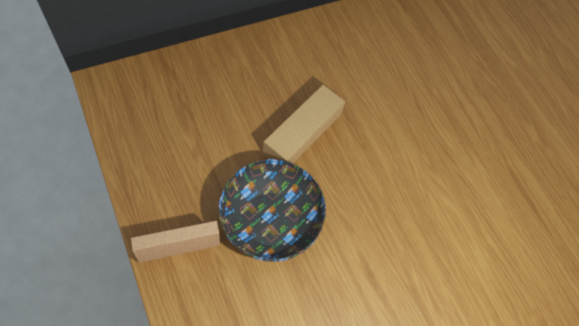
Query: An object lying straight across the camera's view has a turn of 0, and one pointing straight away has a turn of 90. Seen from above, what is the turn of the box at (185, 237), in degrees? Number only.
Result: 14
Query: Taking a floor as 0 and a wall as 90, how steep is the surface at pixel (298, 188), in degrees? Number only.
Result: 41
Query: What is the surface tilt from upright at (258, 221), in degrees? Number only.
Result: 90
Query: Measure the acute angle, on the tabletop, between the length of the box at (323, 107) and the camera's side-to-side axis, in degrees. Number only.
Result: 49
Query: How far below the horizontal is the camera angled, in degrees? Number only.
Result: 64
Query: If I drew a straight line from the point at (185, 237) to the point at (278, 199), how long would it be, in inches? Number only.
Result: 7
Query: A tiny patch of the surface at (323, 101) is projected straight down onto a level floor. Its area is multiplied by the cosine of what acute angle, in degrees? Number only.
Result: 0
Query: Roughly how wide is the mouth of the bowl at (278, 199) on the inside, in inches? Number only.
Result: 7
